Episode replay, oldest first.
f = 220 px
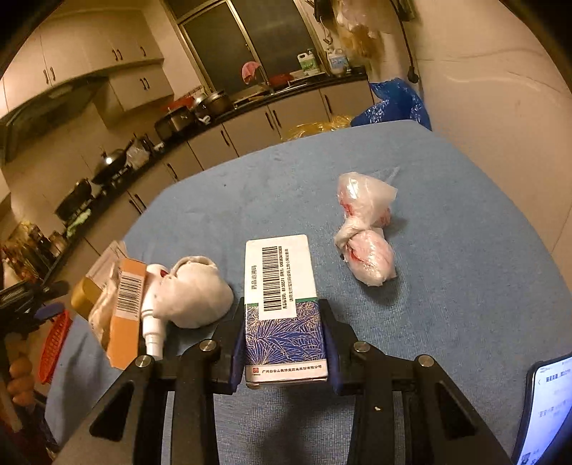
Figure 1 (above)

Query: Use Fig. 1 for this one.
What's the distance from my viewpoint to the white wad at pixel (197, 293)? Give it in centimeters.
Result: Maybe 16.0 cm.
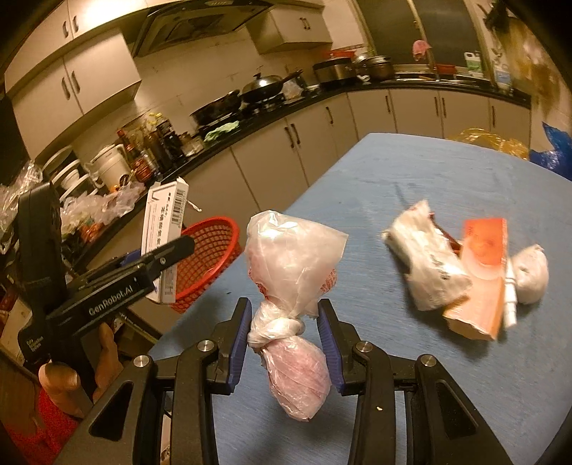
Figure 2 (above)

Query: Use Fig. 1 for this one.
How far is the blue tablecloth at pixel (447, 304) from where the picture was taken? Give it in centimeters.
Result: 11.6 cm.
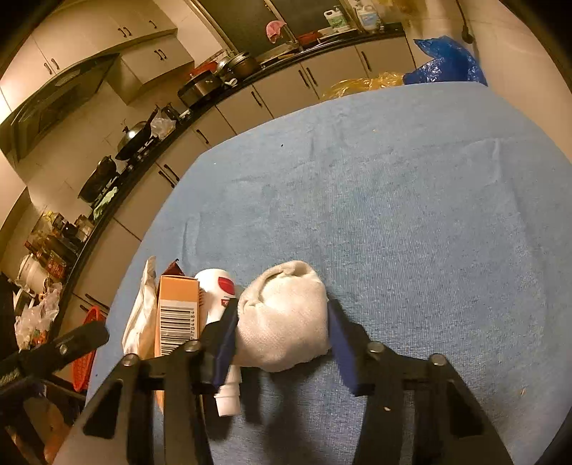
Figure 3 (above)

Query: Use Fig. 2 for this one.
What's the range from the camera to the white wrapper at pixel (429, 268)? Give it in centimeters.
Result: Roughly 14.4 cm.
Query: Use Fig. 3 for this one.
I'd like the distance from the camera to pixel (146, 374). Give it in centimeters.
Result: It's about 6.2 cm away.
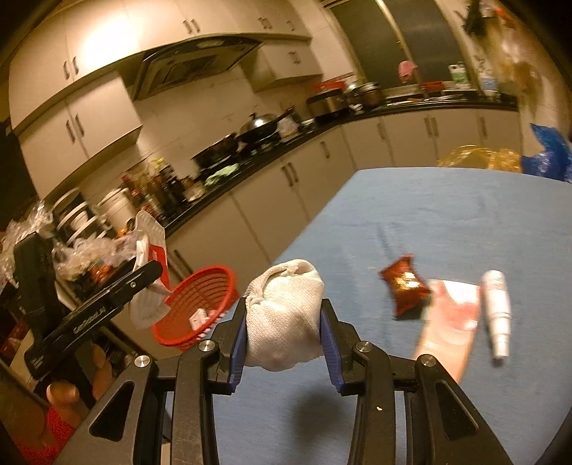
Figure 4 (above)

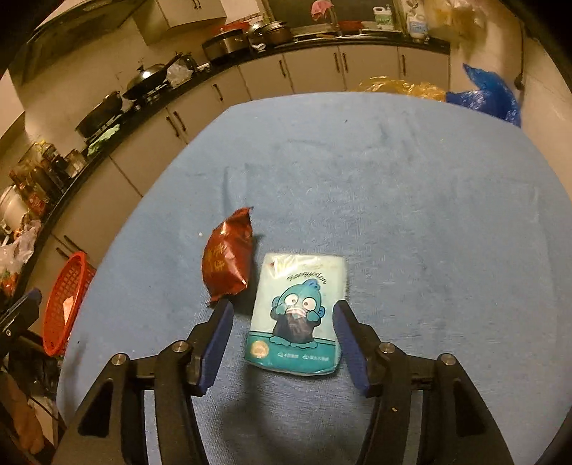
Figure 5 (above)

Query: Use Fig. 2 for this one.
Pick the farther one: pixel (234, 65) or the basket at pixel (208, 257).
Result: Pixel (234, 65), I'd say.
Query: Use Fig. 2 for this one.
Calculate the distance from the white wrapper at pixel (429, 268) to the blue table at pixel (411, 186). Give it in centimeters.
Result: That's roughly 21.7 cm.
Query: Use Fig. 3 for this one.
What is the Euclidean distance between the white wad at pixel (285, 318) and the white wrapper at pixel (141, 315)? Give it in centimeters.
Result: About 12.9 cm apart.
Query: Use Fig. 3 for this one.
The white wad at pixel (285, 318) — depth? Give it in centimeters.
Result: The depth is 9.9 cm.
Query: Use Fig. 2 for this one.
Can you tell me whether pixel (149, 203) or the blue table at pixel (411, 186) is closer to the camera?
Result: The nearer one is pixel (149, 203).
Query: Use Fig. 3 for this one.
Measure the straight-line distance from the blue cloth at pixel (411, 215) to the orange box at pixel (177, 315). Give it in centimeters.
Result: I get 17.3 cm.
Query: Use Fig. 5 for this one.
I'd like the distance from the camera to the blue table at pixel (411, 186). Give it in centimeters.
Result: About 17.8 cm from the camera.
